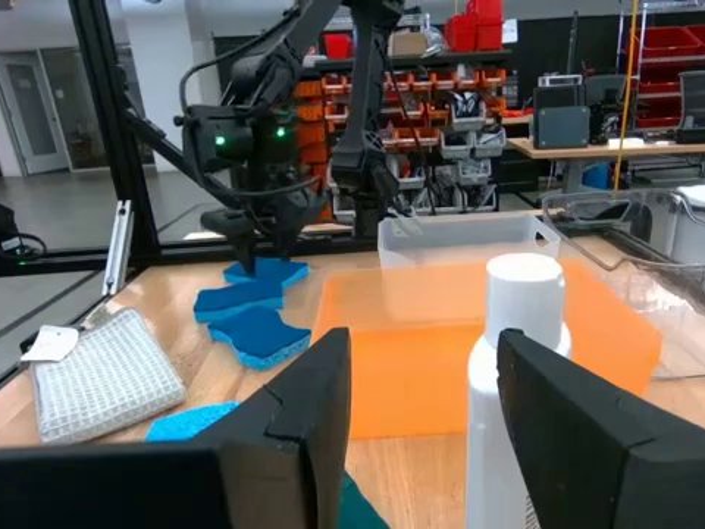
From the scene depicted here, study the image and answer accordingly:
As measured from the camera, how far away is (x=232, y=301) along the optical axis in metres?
0.597

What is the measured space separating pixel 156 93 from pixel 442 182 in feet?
10.665

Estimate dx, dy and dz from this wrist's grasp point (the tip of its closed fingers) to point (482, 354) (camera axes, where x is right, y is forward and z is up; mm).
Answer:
(25, 49, -11)

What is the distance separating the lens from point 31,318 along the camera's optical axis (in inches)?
100.94

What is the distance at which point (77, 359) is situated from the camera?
0.456 metres

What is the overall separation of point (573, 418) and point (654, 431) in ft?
0.038

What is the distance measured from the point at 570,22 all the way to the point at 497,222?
12.027 feet

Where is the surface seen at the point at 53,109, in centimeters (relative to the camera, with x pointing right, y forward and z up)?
(-267.5, 446.6, 139.1)

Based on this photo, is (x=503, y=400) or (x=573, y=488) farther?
(x=503, y=400)

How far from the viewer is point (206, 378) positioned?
44.5cm

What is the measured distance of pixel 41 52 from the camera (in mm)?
4311

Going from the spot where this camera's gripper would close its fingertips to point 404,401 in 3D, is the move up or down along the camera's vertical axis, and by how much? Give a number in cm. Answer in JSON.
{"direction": "down", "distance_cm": 7.6}

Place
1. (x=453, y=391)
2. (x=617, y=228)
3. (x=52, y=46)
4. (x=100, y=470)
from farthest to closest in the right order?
(x=52, y=46) > (x=617, y=228) > (x=453, y=391) > (x=100, y=470)

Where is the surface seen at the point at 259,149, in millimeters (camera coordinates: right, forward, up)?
(-107, 565, 134)

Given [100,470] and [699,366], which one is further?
[699,366]

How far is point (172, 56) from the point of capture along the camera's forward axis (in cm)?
439.1

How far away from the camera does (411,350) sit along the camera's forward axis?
312mm

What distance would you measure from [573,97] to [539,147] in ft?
1.031

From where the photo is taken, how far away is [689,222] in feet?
1.851

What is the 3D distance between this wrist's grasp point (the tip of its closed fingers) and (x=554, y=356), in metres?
0.029

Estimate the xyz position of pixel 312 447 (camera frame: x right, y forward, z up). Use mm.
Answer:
(-5, 66, -25)

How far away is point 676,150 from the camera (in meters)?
2.146

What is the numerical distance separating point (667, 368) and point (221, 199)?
1.639 feet

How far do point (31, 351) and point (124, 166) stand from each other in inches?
13.13

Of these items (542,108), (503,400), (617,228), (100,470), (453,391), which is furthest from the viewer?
(542,108)

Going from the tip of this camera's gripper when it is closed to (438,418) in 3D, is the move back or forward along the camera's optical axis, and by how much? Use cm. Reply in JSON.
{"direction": "forward", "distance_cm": 22.6}

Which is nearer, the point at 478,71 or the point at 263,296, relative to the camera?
the point at 263,296
